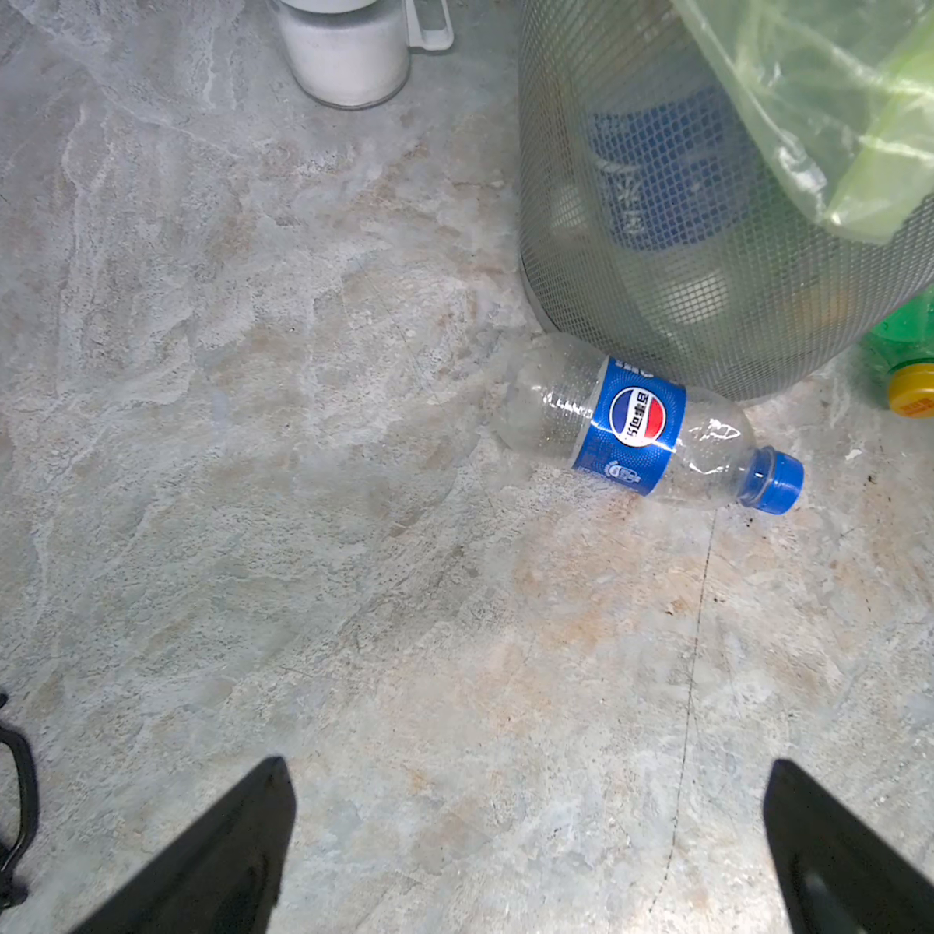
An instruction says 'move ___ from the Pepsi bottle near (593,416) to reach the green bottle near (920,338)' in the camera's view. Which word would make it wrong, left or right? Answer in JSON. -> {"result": "left"}
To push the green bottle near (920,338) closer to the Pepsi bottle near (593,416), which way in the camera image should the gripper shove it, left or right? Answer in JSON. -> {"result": "left"}
